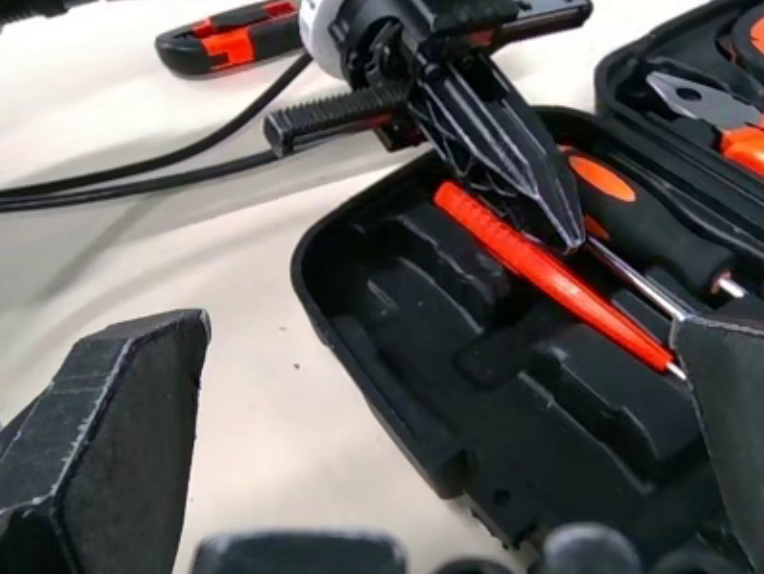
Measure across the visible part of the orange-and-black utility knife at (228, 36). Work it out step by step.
True span: about 2.9 cm
Edges: (221, 15), (238, 68)
Span in the image = sqrt((238 - 221)^2 + (68 - 15)^2) = 56 px
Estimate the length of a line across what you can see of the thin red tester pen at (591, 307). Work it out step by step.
True span: about 10.4 cm
Edges: (437, 192), (678, 373)
Span in the image = sqrt((678 - 437)^2 + (373 - 192)^2) = 301 px
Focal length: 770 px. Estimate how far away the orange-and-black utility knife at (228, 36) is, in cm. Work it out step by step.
Depth = focal length * true span / span in the image = 770 * 2.9 / 56 = 39.9 cm
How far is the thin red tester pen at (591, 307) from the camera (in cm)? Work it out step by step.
Depth = focal length * true span / span in the image = 770 * 10.4 / 301 = 26.6 cm
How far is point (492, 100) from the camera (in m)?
0.250
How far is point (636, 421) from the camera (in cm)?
21.7
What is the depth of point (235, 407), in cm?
25.6
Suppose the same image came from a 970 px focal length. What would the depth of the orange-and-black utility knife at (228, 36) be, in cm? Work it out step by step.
Depth = focal length * true span / span in the image = 970 * 2.9 / 56 = 50.2 cm
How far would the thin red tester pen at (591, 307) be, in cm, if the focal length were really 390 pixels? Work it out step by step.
Depth = focal length * true span / span in the image = 390 * 10.4 / 301 = 13.5 cm
